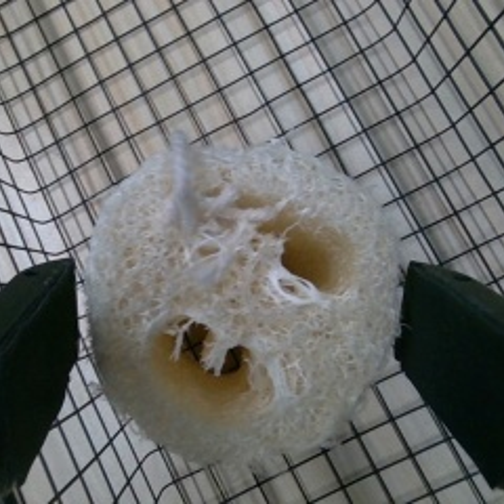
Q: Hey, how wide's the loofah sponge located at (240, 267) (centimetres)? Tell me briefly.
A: Around 5.6 centimetres across.
